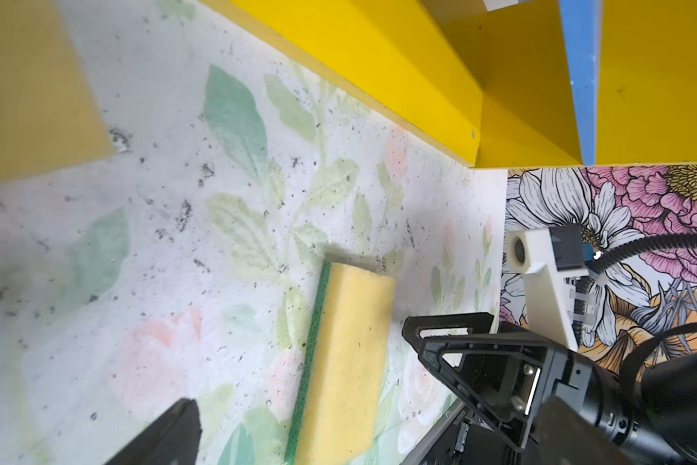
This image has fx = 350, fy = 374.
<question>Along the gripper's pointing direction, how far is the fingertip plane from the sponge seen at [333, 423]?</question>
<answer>7.7 cm in the pointing direction.</answer>
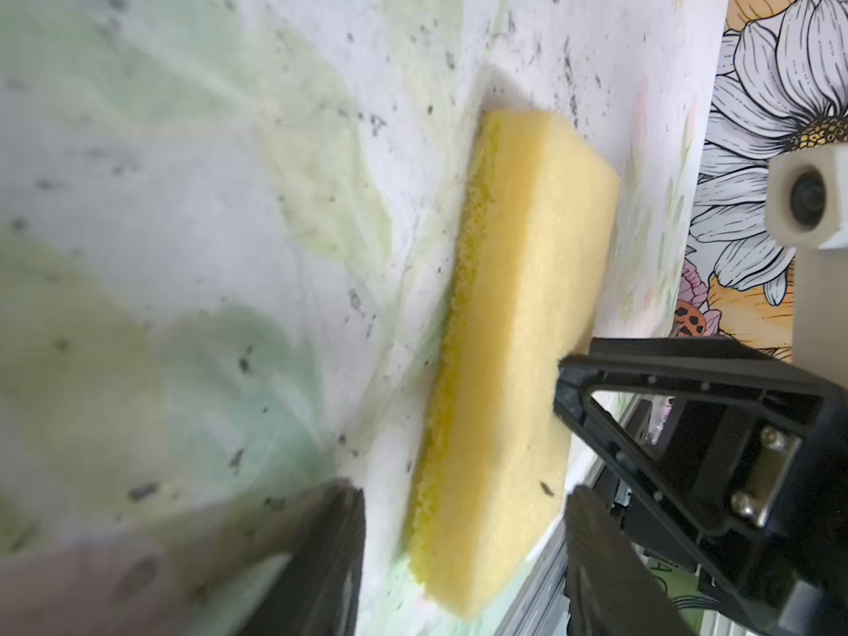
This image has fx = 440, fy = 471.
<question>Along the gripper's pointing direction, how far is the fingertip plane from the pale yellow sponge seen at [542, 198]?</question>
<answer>4.3 cm in the pointing direction.</answer>
